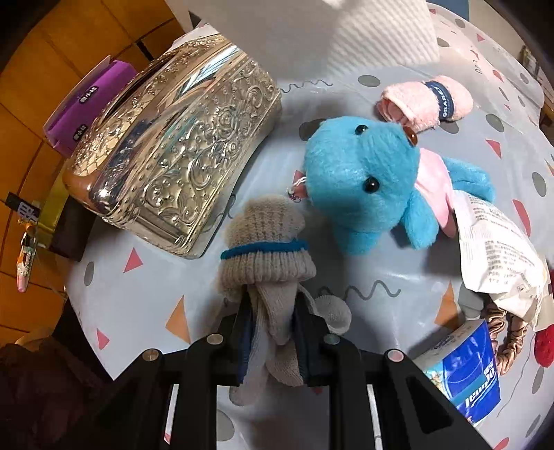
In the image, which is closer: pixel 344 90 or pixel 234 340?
pixel 234 340

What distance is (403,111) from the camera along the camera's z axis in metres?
0.128

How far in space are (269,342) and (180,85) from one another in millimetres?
165

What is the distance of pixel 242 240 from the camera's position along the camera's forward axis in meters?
0.104

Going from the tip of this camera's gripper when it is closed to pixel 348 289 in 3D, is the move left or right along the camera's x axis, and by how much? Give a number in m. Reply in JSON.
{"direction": "right", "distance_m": 0.047}

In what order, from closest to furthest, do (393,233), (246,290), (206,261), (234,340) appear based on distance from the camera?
(234,340), (246,290), (393,233), (206,261)

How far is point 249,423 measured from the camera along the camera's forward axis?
10.8cm

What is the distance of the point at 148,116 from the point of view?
0.096 meters

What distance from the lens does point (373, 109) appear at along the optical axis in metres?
0.167

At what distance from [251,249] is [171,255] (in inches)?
4.07

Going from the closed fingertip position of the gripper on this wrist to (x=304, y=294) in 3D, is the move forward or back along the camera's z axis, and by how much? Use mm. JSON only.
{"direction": "back", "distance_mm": 20}

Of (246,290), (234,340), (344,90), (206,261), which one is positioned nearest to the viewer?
(234,340)

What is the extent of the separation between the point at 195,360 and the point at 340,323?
0.266 feet

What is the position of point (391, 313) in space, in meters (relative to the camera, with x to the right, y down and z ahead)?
(0.075, 0.045, 0.114)

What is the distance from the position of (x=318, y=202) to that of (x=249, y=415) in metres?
0.148

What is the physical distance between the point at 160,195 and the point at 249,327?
0.310 ft

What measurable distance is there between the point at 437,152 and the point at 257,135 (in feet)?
0.539

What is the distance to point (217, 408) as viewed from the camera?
117mm

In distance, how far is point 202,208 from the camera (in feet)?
0.470

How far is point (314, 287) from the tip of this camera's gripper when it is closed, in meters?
0.027

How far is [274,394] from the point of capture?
0.114m

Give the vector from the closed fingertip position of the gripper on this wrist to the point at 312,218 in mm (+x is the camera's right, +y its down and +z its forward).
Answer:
(27, -53, 18)

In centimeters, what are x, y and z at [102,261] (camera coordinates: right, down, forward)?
(-20.3, 2.4, 19.4)

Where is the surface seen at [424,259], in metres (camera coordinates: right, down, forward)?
(0.104, 0.012, 0.118)

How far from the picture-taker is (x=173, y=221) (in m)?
0.130

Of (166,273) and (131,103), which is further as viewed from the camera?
(166,273)

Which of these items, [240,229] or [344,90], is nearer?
[240,229]
